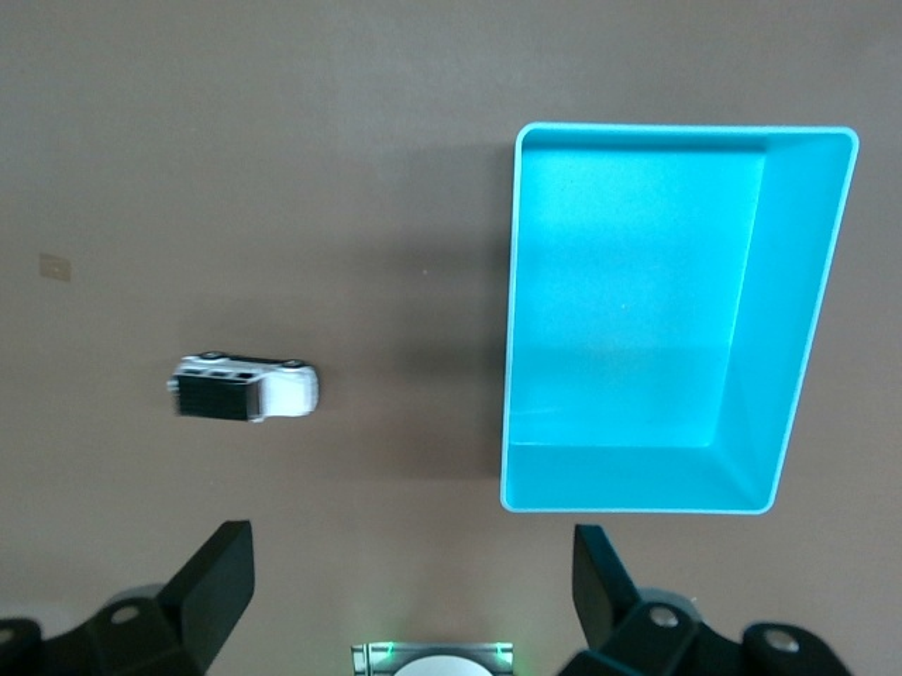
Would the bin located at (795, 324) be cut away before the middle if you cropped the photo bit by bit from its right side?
yes
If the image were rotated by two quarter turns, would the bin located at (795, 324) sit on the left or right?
left
